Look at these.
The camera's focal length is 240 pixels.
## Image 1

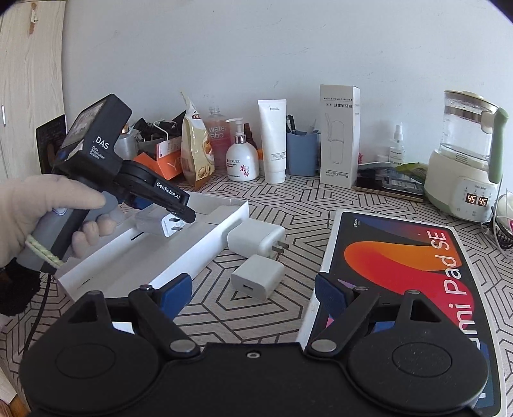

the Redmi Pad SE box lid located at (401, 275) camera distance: 0.190 meters
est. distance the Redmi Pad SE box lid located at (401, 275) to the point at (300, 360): 0.188 meters
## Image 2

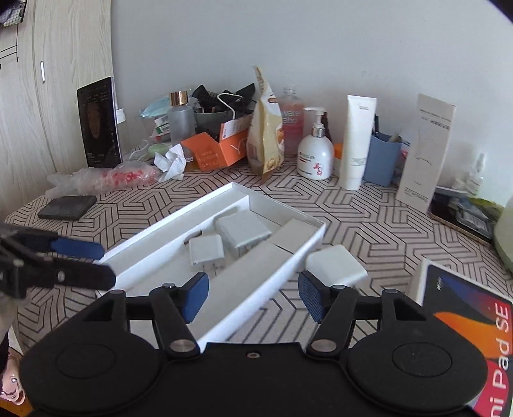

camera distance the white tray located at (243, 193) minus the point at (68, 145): -0.390 meters
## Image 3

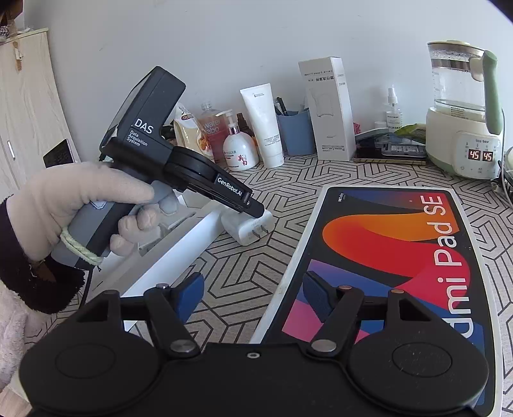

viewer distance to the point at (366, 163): 0.437 meters
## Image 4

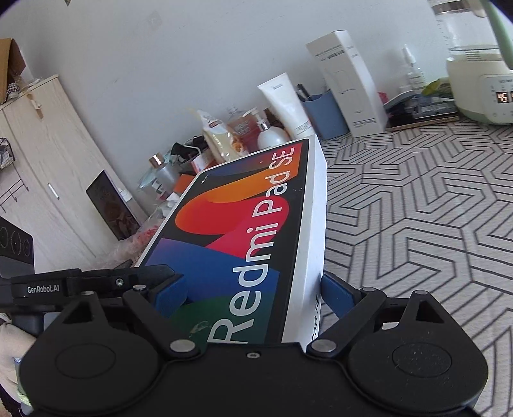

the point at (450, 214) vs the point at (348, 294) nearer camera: the point at (348, 294)
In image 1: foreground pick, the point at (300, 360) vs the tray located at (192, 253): the point at (300, 360)
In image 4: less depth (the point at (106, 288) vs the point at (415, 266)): the point at (106, 288)
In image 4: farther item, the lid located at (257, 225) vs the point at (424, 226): the point at (424, 226)
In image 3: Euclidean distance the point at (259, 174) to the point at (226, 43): 0.388 meters
